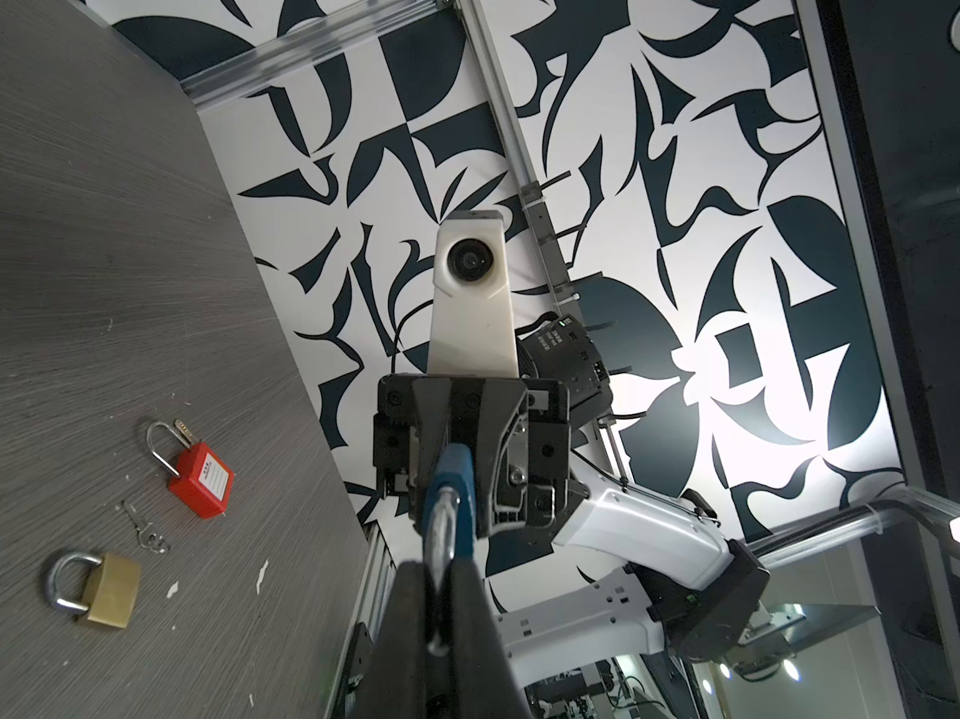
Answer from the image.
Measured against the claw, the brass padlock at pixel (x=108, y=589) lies left.
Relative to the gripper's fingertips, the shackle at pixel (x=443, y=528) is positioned 0.3 cm to the right, 1.1 cm up and 0.6 cm forward.
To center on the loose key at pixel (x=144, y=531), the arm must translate left.
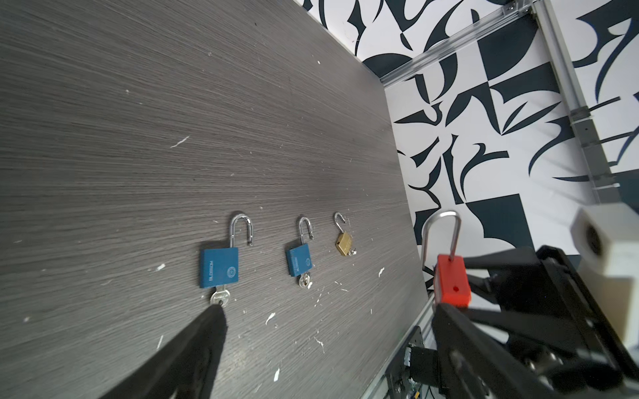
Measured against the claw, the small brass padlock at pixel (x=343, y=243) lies right.
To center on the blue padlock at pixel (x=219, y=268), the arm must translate left.
